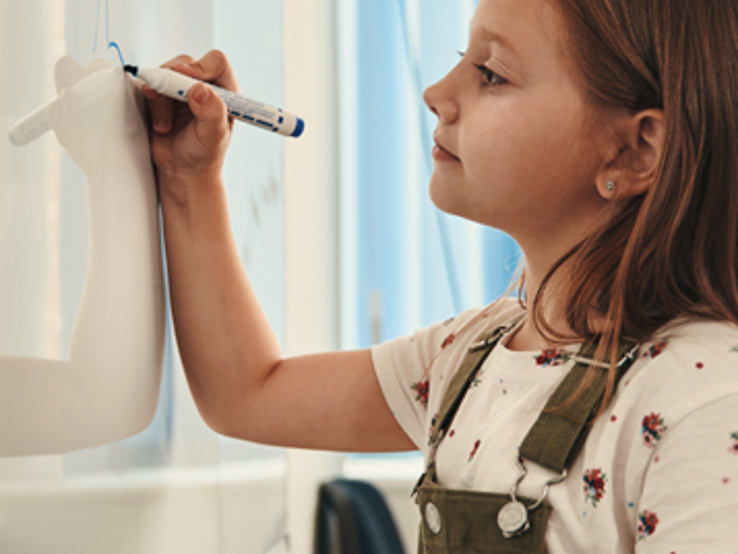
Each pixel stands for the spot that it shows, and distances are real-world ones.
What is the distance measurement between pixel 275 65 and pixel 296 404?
0.44 m

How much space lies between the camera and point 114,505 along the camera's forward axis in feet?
1.70

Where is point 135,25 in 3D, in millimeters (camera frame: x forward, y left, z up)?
(569, 144, 157)

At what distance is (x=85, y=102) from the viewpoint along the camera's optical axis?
1.60ft

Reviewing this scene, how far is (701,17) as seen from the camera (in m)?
0.68

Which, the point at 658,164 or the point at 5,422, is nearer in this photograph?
the point at 5,422

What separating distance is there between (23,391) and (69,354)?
0.06m

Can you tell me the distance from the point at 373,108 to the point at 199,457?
36.8 inches

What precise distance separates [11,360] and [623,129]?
1.48 feet

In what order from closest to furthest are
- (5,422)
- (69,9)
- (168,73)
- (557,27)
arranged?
1. (5,422)
2. (69,9)
3. (168,73)
4. (557,27)

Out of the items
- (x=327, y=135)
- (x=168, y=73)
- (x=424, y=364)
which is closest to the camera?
(x=168, y=73)

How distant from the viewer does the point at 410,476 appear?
58.6 inches

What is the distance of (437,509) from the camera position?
657mm

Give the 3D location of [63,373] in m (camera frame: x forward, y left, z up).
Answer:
(0.46, 0.15, -0.05)

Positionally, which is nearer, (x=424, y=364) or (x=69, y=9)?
(x=69, y=9)

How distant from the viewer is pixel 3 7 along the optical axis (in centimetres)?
38

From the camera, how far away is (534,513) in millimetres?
599

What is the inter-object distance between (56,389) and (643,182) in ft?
1.38

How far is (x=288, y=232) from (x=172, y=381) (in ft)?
1.45

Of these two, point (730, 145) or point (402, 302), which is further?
point (402, 302)

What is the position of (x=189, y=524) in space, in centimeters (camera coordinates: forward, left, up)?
(66, 13, -18)

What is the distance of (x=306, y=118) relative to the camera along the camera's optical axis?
1.26m

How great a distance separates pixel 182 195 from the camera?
25.7 inches
